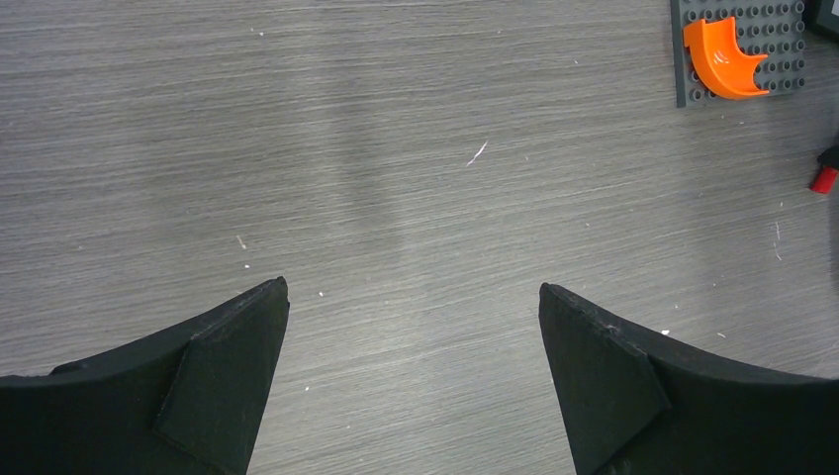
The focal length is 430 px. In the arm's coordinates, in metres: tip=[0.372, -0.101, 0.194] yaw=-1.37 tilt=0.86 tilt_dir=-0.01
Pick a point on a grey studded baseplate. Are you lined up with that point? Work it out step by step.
Grey studded baseplate: at (770, 25)
Where the gripper would land if lowered straight down: (362, 255)
Error right in the picture: about 0.359 m
Error up in the picture: about 0.197 m
Picture right, in the arm's axes = (cos(yaw), sin(yaw)) = (cos(-1.37), sin(-1.37)) = (0.199, -0.980)
Picture up, in the arm's axes = (-sin(yaw), cos(yaw)) = (0.980, 0.199)
Move = error right * picture right + error up * picture up = 0.359 * (0.199, -0.980) + 0.197 * (0.980, 0.199) = (0.265, -0.313) m
Target = tip + move = (0.372, -0.101) + (0.265, -0.313) = (0.637, -0.414) m
Length of the move = sqrt(0.265^2 + (-0.313)^2) = 0.410 m
Lined up (within 0.02 m)? 0.410 >= 0.02, so no
